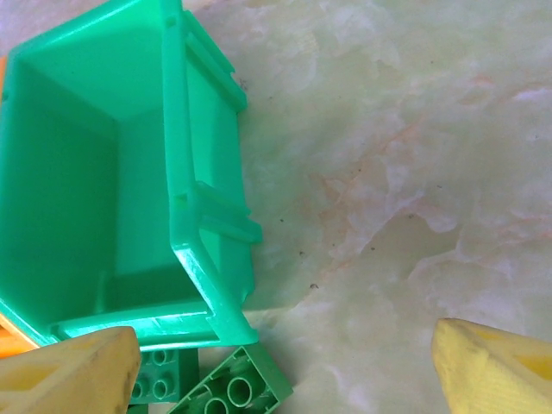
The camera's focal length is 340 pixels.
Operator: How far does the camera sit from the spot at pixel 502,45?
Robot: 17.5 centimeters.
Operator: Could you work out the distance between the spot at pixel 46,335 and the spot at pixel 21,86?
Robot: 14.1 centimeters.
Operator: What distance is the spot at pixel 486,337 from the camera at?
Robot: 7.7 centimeters.
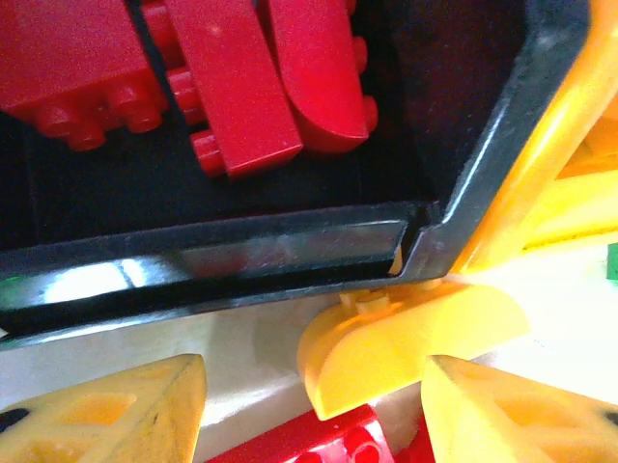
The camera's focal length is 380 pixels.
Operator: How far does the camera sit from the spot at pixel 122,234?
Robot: 7.4 centimeters.
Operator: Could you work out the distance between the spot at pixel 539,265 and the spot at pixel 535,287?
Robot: 0.9 centimeters.
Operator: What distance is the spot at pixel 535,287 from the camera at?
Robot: 14.2 centimeters.
